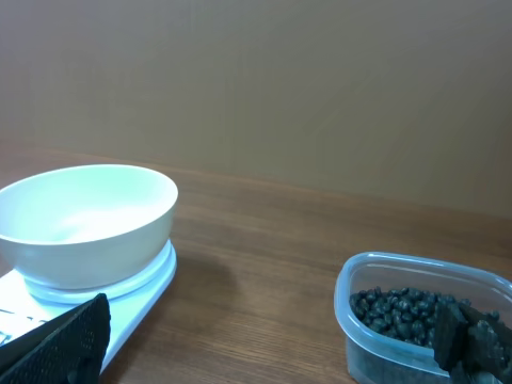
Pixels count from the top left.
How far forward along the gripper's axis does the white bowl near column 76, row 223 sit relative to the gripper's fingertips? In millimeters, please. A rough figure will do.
264 millimeters.

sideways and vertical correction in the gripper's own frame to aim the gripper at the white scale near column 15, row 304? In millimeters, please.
Left by 235 millimeters, down by 147 millimeters.

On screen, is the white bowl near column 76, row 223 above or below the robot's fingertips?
Above.

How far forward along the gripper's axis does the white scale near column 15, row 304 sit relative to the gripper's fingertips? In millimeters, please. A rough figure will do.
162 millimeters.

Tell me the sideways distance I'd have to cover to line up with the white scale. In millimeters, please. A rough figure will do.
Left by 235 millimeters.

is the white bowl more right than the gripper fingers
No.

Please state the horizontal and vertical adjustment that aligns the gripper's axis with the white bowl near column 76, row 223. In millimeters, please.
Left by 229 millimeters, down by 122 millimeters.

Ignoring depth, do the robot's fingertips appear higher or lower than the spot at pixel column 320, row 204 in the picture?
Lower.

